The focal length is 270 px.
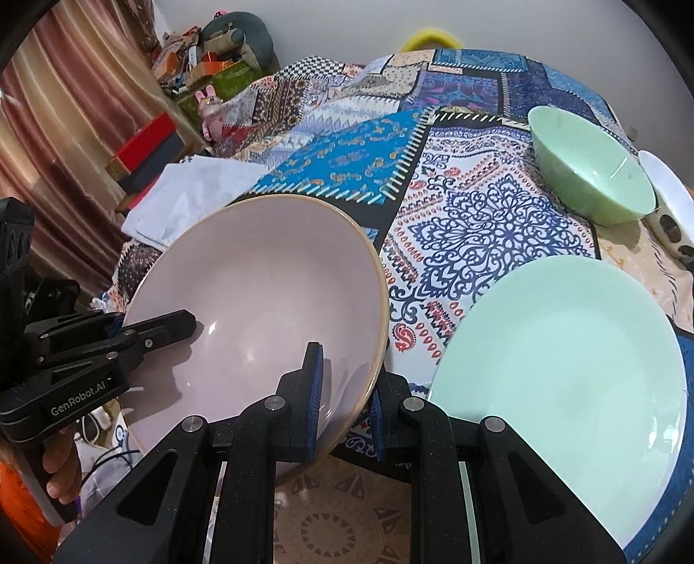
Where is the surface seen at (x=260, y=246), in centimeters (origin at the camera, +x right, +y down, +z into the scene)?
(-5.0, -2.7, 16.3)

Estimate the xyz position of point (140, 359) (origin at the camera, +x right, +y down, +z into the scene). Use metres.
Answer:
(-0.111, 0.039, 0.116)

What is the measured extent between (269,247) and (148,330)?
0.093 metres

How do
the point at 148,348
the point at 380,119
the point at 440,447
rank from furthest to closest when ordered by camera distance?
the point at 380,119
the point at 148,348
the point at 440,447

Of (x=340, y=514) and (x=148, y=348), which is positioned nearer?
(x=340, y=514)

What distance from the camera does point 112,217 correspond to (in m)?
1.057

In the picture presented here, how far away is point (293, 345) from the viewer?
0.152 meters

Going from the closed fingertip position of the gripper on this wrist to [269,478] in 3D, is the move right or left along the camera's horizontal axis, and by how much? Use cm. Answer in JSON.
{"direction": "left", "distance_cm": 1.8}

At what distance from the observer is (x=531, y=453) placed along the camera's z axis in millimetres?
49

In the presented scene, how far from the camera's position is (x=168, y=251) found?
6.10 inches

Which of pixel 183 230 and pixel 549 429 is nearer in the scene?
pixel 549 429

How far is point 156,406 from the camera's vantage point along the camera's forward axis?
0.118 m

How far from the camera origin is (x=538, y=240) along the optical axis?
0.466 feet

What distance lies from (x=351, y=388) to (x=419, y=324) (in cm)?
7.1

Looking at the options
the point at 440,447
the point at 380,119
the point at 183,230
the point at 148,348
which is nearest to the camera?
the point at 440,447

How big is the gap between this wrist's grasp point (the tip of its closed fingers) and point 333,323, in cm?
2.1

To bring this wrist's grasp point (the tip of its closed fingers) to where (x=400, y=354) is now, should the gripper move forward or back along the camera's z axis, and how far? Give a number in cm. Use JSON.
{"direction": "forward", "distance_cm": 1.9}

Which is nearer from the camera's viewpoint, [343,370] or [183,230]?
[343,370]

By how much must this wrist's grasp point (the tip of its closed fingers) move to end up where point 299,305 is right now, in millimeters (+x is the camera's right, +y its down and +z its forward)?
(-25, -26, 29)

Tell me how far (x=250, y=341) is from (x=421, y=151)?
237 mm

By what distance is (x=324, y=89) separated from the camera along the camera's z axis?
0.670 meters

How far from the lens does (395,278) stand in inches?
6.85

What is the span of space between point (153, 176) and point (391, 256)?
0.952 meters

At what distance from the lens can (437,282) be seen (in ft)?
0.523

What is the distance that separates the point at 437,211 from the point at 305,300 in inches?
4.85

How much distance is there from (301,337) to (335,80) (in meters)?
0.830

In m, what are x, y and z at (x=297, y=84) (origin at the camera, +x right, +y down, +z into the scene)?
(-0.135, -0.666, 0.686)
